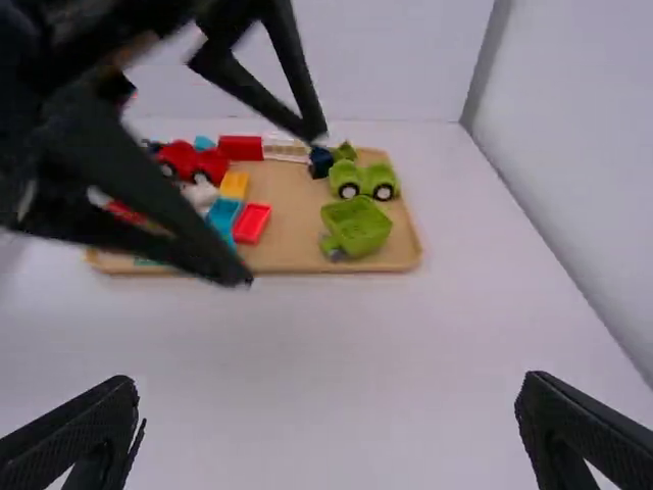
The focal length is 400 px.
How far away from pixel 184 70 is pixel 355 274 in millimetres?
479

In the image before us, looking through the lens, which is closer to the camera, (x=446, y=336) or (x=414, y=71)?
(x=446, y=336)

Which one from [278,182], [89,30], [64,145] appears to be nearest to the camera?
[64,145]

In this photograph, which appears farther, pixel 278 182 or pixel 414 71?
pixel 414 71

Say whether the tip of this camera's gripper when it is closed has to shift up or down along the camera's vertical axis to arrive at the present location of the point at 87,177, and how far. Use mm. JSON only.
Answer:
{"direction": "up", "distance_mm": 54}

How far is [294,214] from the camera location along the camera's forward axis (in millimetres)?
522

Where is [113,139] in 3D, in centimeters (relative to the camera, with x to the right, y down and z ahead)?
(-5.7, -2.9, 10.5)

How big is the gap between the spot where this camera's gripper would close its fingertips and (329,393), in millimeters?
267

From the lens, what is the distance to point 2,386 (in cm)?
33.2

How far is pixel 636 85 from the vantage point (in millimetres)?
418

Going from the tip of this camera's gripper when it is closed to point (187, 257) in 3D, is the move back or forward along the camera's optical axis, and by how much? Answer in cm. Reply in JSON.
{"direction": "forward", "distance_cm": 5.2}

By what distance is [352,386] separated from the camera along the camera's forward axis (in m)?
0.35

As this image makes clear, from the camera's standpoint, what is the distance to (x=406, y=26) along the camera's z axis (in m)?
0.65

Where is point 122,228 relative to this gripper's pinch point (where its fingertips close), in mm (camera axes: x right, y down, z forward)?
(-73, -43, 46)

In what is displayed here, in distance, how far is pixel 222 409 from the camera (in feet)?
1.08

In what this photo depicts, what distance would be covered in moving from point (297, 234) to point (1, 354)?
311 millimetres

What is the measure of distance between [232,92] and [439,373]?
296mm

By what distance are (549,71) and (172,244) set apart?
1.965ft

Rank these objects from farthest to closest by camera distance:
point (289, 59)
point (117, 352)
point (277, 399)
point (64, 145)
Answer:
point (117, 352) > point (277, 399) > point (289, 59) > point (64, 145)

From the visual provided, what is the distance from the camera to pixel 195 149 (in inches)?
22.60

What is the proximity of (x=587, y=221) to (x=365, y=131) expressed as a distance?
38.7cm

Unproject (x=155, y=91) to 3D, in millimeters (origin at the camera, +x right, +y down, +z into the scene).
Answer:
(-298, -275, 688)

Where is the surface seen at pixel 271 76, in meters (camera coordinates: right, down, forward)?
(-0.096, -0.299, 0.686)

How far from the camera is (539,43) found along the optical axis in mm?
573

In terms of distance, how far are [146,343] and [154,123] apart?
472mm

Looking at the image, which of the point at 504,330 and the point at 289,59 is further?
the point at 504,330

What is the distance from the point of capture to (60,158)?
10.1 cm
